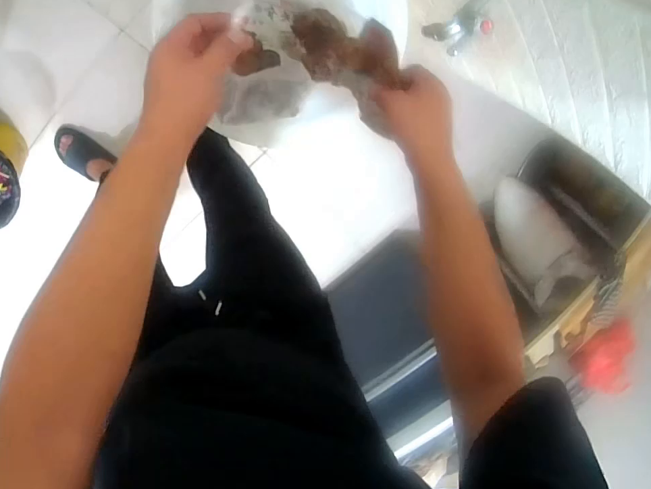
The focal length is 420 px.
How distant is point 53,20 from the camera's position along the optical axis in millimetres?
880

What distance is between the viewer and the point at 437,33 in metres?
0.430

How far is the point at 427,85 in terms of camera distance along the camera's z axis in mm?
424

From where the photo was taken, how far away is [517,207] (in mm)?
2321

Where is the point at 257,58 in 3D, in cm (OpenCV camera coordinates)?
(-9.5, -29.9, 61.4)

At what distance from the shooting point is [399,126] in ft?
1.314

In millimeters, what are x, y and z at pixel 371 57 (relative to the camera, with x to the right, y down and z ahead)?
(68, -221, 467)

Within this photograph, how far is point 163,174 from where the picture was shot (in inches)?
12.08

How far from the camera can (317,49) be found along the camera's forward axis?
1.766ft

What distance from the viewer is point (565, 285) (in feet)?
6.443

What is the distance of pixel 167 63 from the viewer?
1.036 feet

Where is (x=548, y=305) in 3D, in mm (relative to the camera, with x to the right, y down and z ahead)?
(1186, 303, 1911)
